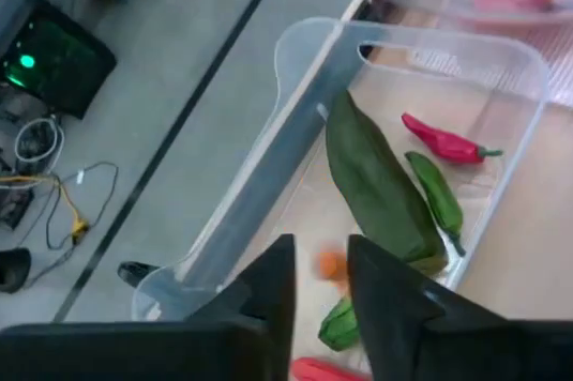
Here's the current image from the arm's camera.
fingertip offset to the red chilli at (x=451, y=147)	right 8.7 cm / up 1.0 cm / forward 10.8 cm
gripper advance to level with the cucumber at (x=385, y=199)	8.0 cm
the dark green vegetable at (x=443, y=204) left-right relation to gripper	right
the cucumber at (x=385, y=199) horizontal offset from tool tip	right 4.2 cm
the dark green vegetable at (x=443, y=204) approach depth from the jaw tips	8.2 cm
